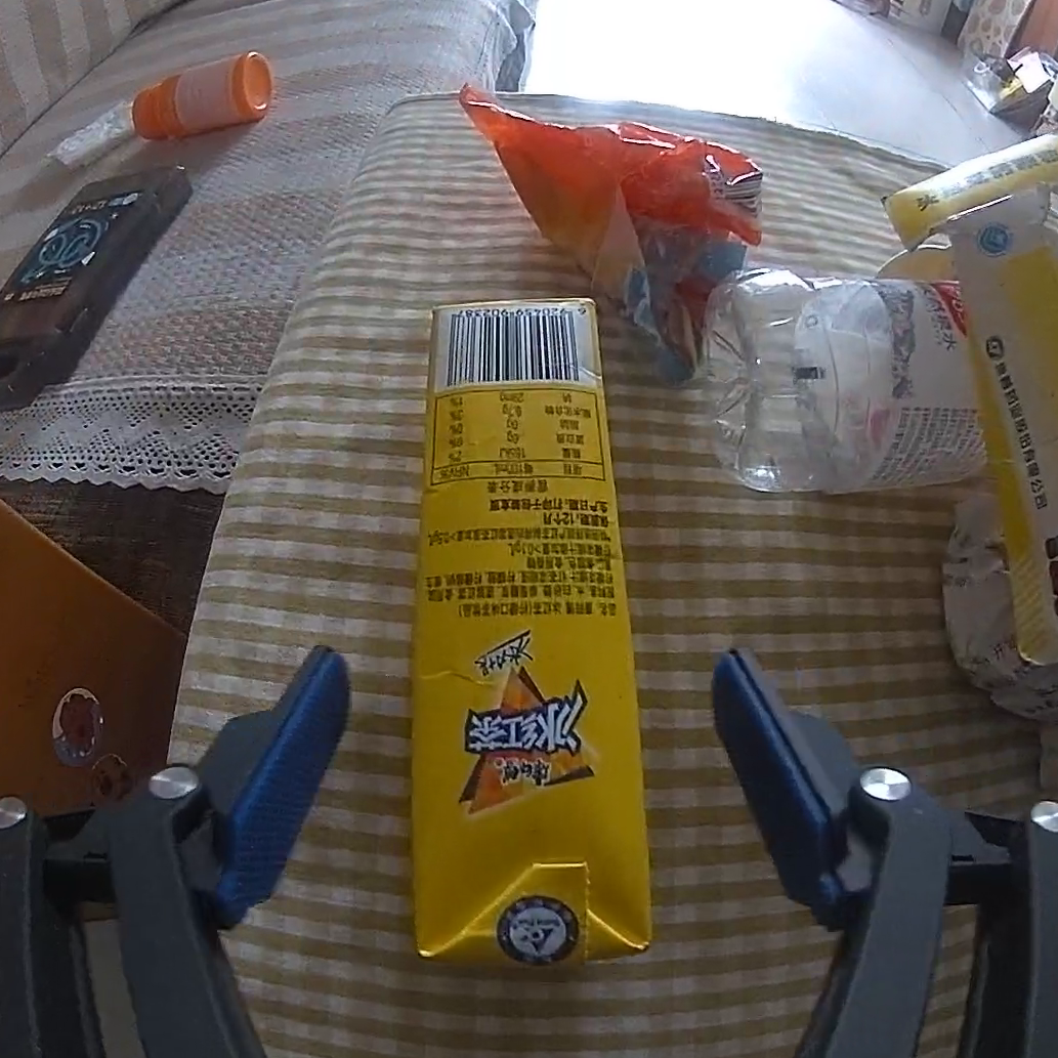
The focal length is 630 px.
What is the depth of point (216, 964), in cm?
4.5
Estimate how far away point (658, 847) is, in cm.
13.7
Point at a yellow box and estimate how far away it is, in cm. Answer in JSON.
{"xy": [530, 810], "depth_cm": 8.9}
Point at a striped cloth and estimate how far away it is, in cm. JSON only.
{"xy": [637, 1037], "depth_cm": 11.1}
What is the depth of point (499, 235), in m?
0.24
